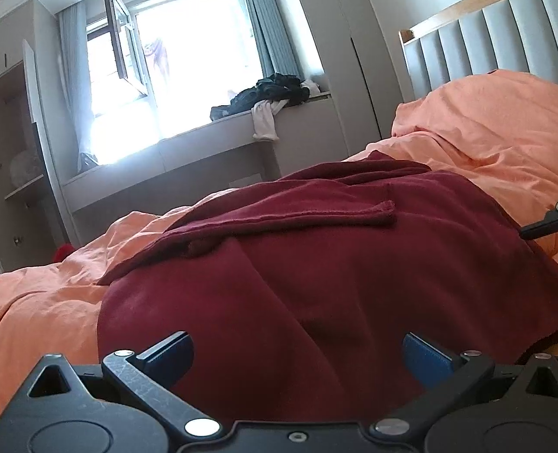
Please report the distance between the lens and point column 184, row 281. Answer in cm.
22.6 cm
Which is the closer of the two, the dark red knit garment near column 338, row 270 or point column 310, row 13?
the dark red knit garment near column 338, row 270
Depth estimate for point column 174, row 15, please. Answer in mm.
2342 mm
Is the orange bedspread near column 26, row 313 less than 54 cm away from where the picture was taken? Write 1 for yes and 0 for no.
1
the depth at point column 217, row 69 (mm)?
2488 mm
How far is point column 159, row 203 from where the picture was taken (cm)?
235.9 cm
